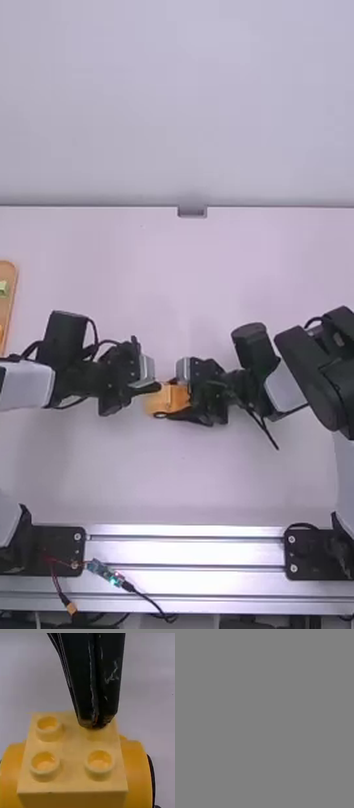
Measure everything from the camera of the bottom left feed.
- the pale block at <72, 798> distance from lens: 67 millimeters.
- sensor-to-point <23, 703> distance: 158 millimeters.
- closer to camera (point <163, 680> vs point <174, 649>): Point <163, 680>.
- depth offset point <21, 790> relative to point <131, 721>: -78 millimeters.
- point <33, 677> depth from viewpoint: 177 millimeters.
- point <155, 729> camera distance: 138 millimeters.
